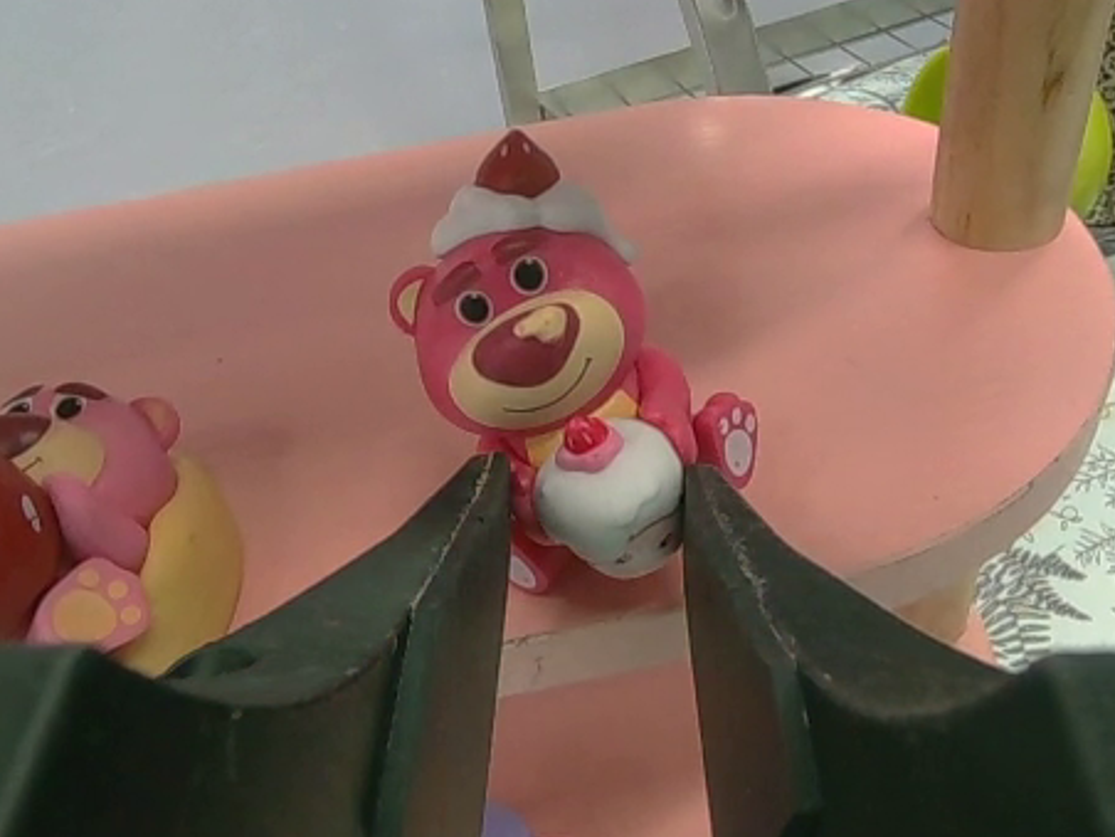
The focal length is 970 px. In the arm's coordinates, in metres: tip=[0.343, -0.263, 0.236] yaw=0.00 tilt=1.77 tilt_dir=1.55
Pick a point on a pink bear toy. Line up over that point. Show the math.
Pink bear toy: at (521, 319)
Going straight down, the gripper lands at: (595, 483)
Error right in the image: about -0.008 m
Error up in the image: about 0.010 m
Image right, in the arm's axes = (cos(yaw), sin(yaw)) = (cos(0.00), sin(0.00)) = (1.000, 0.000)
Image up, in the arm's axes = (-sin(yaw), cos(yaw)) = (0.000, 1.000)
Move = error right * image right + error up * image up = -0.008 * (1.000, 0.000) + 0.010 * (0.000, 1.000) = (-0.008, 0.010) m
New position = tip + move = (0.343, -0.263) + (-0.008, 0.010) = (0.335, -0.253) m
Length of the move = sqrt((-0.008)^2 + 0.010^2) = 0.013 m
Lined up to begin with (within 0.02 m)? 0.013 < 0.02, so yes
